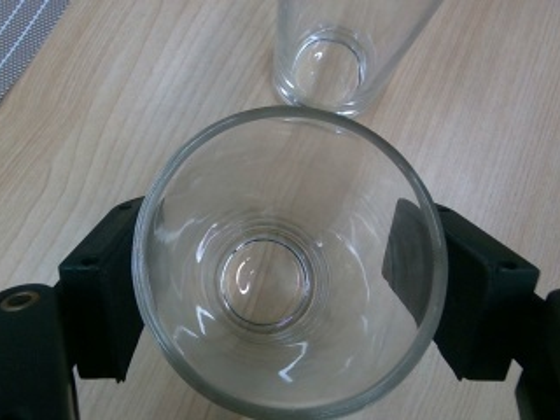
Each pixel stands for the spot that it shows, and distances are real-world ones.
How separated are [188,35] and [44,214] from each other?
12.3 cm

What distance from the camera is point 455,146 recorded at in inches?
8.17

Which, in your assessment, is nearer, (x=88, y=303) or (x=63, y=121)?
(x=88, y=303)

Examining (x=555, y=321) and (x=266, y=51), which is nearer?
(x=555, y=321)

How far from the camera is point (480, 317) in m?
0.08

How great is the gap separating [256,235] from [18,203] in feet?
0.40

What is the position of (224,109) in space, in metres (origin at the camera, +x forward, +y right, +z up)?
(0.201, -0.030, 0.054)

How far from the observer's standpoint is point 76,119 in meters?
0.19

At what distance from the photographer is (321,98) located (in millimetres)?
193

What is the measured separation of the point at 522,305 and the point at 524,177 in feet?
0.51

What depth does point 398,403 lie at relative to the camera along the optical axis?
17.6 centimetres

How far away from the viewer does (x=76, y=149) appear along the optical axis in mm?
188

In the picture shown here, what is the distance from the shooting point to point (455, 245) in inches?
3.34

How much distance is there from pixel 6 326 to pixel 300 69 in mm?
170

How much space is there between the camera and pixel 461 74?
21.8cm

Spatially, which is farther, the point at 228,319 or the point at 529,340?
the point at 228,319

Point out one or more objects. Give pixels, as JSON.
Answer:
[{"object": "clear drinking glass", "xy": [289, 263]}]

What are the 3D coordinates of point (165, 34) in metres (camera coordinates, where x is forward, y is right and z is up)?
(0.208, -0.065, 0.099)
